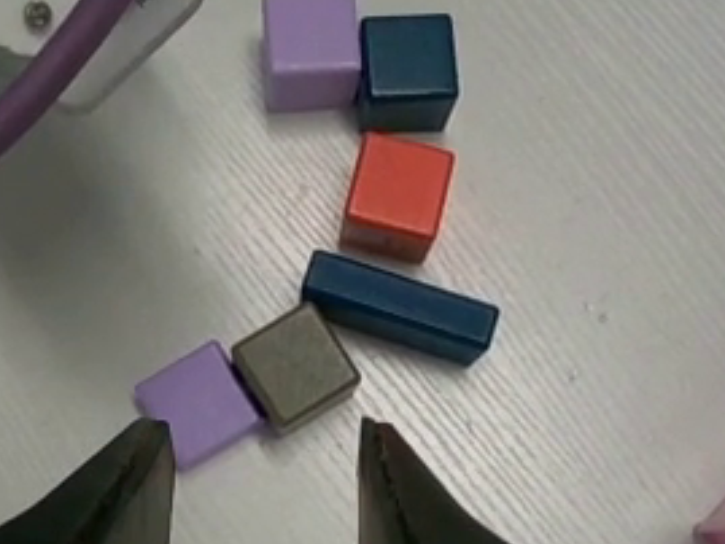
1. Does the red-orange cube @ [400, 187] come in narrower than 7 centimeters?
yes
2. Against the red-orange cube @ [400, 187], is the dark blue cube @ [405, 47] down or up in the picture?
up
3. Up or down: where is the red-orange cube @ [400, 187] in the image relative to the purple cube @ [311, 25]?
down
